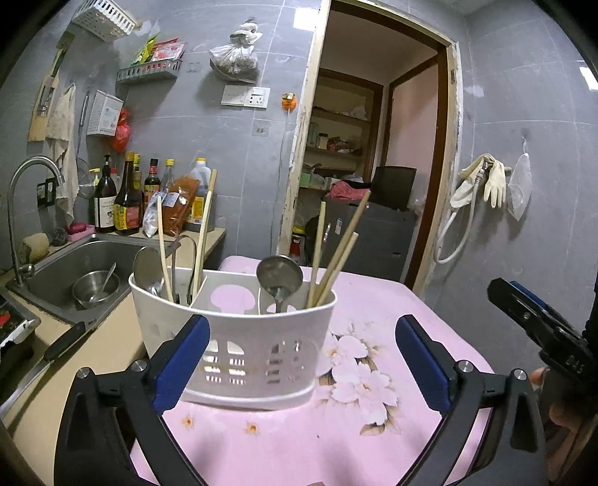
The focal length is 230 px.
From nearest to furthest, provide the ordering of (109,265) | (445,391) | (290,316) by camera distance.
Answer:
(445,391) → (290,316) → (109,265)

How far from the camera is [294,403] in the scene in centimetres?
20.3

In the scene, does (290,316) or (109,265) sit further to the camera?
(109,265)

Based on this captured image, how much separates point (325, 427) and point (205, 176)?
753 millimetres

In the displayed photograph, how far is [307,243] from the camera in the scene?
193.7 cm

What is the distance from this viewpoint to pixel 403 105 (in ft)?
4.855

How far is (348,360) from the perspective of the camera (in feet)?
0.937

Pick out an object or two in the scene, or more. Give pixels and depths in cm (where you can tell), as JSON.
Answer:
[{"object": "ladle", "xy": [279, 279], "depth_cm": 20.8}, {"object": "spoon", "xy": [148, 271], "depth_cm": 17.5}, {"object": "pink floral tablecloth", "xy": [299, 441], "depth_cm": 16.3}, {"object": "white utensil caddy", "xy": [239, 337], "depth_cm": 16.1}, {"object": "sink", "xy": [75, 269]}]

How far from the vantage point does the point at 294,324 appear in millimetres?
170

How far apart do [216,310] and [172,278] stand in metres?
0.061

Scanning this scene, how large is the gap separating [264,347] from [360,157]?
2.209 metres

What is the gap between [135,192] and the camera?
0.586 meters

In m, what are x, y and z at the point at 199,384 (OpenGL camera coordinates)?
(-0.096, -0.126, -0.177)

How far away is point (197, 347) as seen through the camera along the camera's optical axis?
94mm

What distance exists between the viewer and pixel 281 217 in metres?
0.857

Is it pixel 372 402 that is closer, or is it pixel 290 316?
pixel 290 316

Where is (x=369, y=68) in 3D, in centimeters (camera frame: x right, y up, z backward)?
(68.3, 180.6, -163.7)

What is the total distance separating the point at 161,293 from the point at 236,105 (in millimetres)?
762
